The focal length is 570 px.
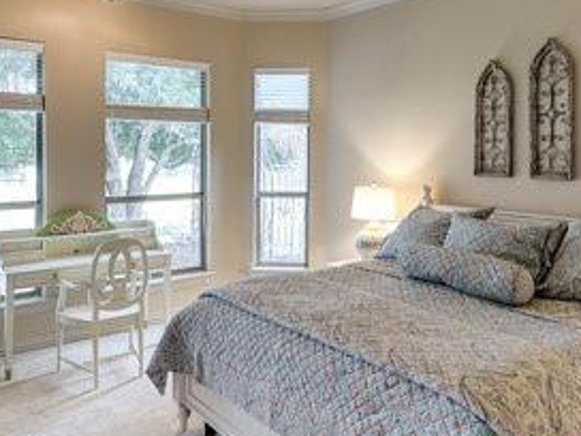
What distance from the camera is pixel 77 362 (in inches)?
164

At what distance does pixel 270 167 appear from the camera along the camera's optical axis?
210 inches

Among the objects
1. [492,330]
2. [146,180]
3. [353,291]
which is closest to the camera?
[492,330]

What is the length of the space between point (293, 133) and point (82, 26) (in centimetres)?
199

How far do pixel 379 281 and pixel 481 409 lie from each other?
4.94 ft

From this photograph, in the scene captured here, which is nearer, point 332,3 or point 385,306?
point 385,306

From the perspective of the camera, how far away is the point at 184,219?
17.1 feet

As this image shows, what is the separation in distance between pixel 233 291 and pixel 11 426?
1.45 meters

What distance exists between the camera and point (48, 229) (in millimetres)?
4304

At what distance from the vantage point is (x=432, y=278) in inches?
122

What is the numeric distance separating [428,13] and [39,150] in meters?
3.14

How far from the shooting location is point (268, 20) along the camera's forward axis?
201 inches

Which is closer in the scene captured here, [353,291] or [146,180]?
[353,291]

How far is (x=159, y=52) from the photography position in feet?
15.7

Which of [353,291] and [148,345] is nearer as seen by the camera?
[353,291]

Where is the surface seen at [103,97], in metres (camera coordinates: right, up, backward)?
(-1.48, 0.98, -4.56)

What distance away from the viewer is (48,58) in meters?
4.28

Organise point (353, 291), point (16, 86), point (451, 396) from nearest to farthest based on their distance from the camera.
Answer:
point (451, 396)
point (353, 291)
point (16, 86)

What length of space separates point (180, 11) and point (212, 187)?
5.11ft

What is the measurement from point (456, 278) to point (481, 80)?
5.41 feet

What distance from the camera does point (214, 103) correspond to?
5093mm

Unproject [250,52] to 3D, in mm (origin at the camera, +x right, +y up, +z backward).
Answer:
(-352, 1547, -5164)

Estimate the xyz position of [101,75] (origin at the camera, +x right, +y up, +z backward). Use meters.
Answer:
(-1.49, 1.15, -4.52)
